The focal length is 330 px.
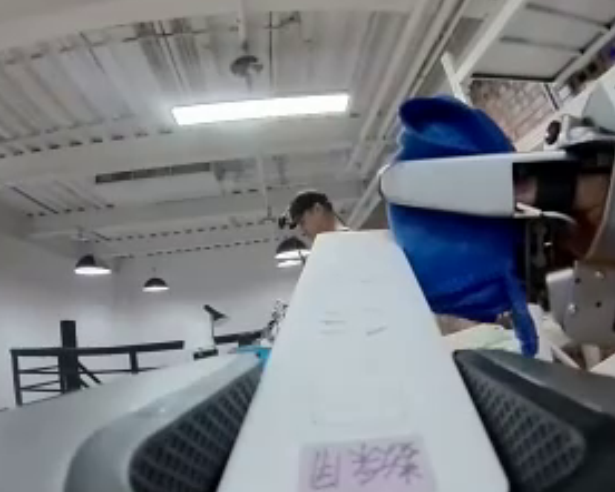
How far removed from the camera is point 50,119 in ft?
7.42

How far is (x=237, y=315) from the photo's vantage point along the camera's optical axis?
4.05 meters

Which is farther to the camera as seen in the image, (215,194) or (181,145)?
(215,194)

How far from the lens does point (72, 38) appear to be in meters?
1.63

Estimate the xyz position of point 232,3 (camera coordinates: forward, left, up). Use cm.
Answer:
(136.9, 39.1, 116.6)

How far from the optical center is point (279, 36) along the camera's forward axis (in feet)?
6.22

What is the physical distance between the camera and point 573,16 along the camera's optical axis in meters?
0.81

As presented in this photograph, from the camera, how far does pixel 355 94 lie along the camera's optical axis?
2.57 metres

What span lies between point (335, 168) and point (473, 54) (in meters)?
2.54

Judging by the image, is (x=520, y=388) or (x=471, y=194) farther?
(x=471, y=194)

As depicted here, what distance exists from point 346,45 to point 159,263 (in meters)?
3.37

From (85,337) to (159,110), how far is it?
9.841 ft

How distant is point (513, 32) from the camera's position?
2.950ft

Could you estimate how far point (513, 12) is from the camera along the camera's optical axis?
810mm

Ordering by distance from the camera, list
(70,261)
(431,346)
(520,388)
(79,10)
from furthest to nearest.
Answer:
(70,261), (79,10), (431,346), (520,388)

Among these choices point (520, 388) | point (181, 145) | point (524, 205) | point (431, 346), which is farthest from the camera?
point (181, 145)

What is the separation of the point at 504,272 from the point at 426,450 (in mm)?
120

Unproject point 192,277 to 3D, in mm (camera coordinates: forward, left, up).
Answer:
(4102, 1409, -401)

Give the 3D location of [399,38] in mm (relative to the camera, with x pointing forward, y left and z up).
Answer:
(1960, -619, 1409)

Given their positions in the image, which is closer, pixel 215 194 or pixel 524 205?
pixel 524 205

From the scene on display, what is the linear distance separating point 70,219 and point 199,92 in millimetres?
2480

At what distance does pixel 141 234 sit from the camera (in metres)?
4.14

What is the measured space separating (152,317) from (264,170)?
2276 millimetres
